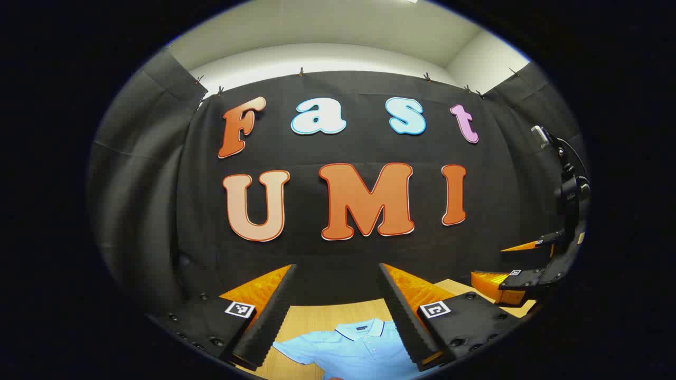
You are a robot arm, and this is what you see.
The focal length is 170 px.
> Quick one: depth of the surface at (394,220)?
63.2 centimeters
> Pick the nearer of the surface at (293,311) and the surface at (200,165).
the surface at (293,311)
> Is the distance from the camera to the surface at (397,176) greater than the distance to the surface at (233,116)?
nope
> From the camera, how far is the surface at (355,111)?
71.7 centimeters
